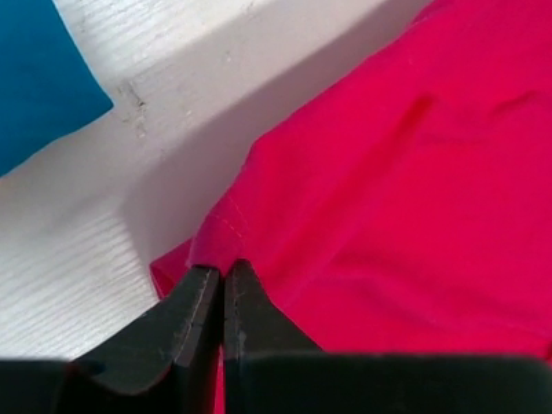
How far does pixel (474, 44) lie from the point of view of this shot? Reply in plain English. Answer: Approximately 10.0 inches.
Is pixel (7, 204) nearer the camera than pixel (390, 77), or is it the reverse? Reply in plain English. Answer: Pixel (7, 204), by the look of it.
Given pixel (109, 19) and pixel (437, 54), return the one farther from the camera. Reply in plain English. Answer: Pixel (437, 54).
